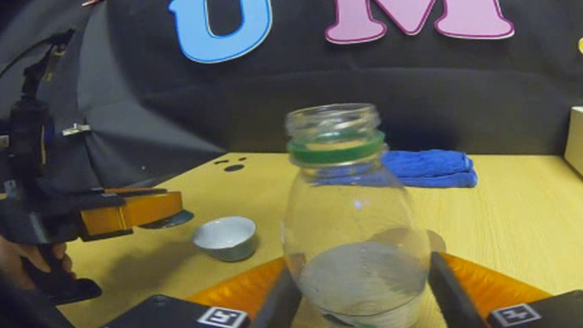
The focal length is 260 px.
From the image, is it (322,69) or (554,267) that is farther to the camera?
(322,69)

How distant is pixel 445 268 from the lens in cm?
10.7

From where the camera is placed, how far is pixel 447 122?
49.8 cm

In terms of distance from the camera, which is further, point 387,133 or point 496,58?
point 387,133

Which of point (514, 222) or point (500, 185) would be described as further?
point (500, 185)

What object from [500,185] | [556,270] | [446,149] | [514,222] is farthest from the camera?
[446,149]

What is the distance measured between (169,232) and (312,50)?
0.510 meters

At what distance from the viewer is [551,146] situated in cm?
38.7

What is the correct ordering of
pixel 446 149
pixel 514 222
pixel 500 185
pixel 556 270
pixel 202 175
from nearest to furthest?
pixel 556 270
pixel 514 222
pixel 500 185
pixel 446 149
pixel 202 175

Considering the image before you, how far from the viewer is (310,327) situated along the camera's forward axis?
7.71 inches

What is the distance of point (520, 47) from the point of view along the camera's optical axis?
30.5cm

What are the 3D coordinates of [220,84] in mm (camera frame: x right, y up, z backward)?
(-210, 243, -661)

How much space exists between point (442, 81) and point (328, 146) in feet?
1.614

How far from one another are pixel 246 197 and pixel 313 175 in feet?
1.403

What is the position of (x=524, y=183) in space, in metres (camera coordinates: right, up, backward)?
(0.416, -0.038, -0.327)

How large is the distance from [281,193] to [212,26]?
0.503 metres

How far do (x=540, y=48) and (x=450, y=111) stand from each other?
29.0 centimetres

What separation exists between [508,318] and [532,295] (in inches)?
1.09

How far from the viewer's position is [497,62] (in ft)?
1.165

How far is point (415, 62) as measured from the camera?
0.443 meters

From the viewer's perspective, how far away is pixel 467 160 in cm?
41.6

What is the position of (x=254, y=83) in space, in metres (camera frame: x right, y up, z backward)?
(-0.105, 0.229, -0.630)

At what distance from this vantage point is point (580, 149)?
259 millimetres
